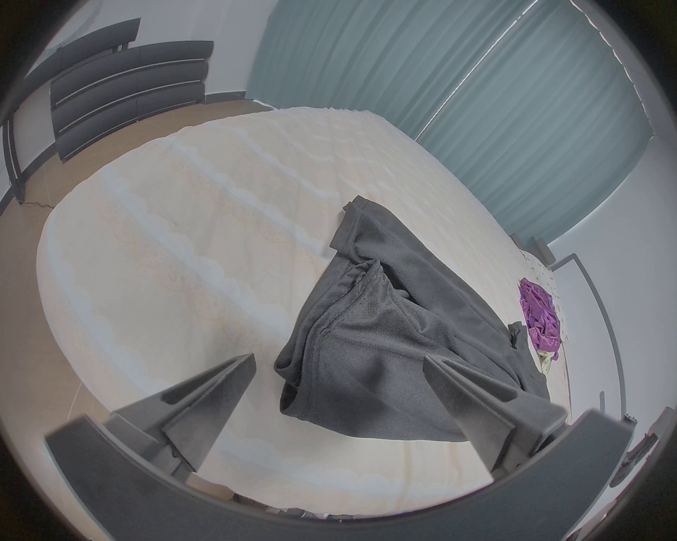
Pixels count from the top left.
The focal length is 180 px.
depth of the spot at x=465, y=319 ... 7.8 inches
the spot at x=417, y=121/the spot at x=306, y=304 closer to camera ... the spot at x=306, y=304
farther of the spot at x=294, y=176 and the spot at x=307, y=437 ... the spot at x=294, y=176
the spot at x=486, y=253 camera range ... 17.0 inches
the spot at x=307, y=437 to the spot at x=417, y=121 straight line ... 67.5 inches
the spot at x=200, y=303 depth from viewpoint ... 3.7 inches
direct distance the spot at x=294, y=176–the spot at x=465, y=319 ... 10.9 inches
